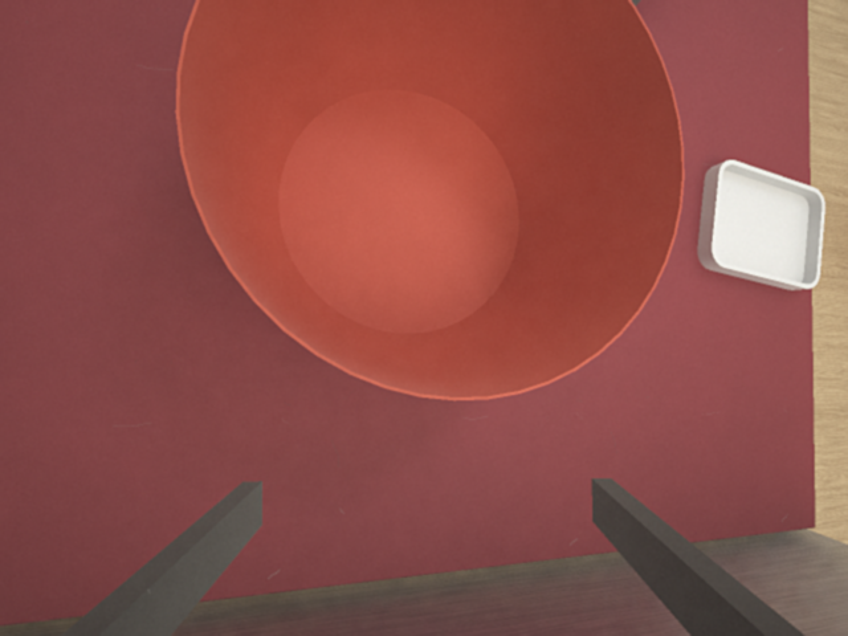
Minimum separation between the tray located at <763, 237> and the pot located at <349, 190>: 16 cm
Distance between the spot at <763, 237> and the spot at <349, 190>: 38 cm
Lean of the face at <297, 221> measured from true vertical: 90 degrees
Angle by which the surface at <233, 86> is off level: 81 degrees
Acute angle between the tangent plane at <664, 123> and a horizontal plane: 90 degrees
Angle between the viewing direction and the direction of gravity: 16 degrees
